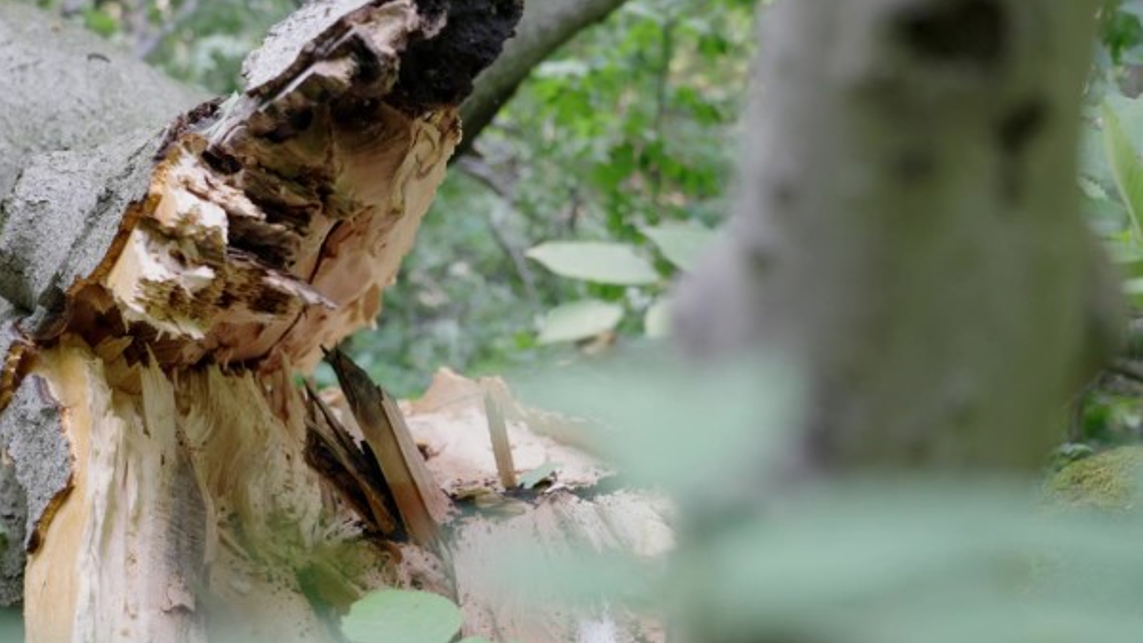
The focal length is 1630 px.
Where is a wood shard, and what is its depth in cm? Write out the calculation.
Location: (394, 453)
Endpoints: (336, 350), (437, 542)
Apparent span = sqrt((437 - 336)^2 + (542 - 350)^2) = 217 px
True span ≈ 21.5 cm
Depth = focal length * true span / apparent span = 1630 * 21.5 / 217 = 161.5 cm
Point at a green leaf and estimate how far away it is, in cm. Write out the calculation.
Location: (594, 262)
Endpoints: (527, 250), (657, 273)
Apparent span = sqrt((657 - 527)^2 + (273 - 250)^2) = 132 px
True span ≈ 8.8 cm
Depth = focal length * true span / apparent span = 1630 * 8.8 / 132 = 108.7 cm
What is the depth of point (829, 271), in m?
0.816
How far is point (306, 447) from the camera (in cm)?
163.3
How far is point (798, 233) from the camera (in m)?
0.820
